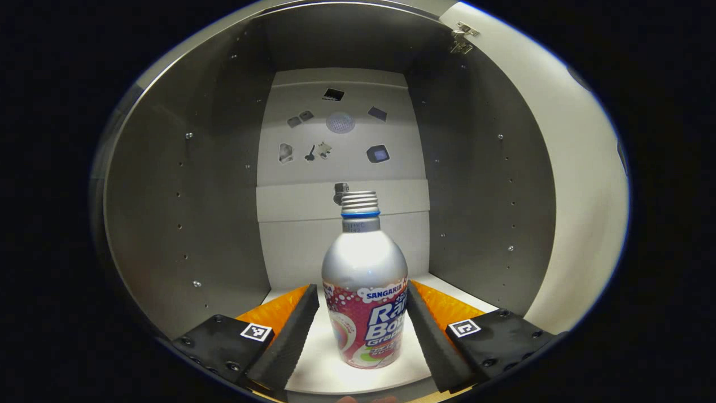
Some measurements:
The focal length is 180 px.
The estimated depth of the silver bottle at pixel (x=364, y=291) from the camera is 9.9cm.
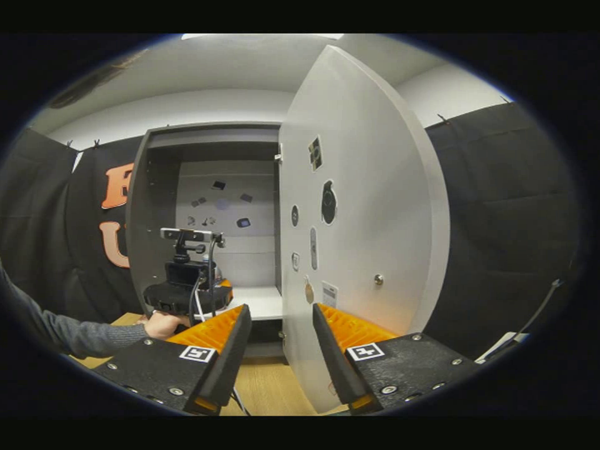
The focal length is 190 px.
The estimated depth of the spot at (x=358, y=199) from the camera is 14.7cm.
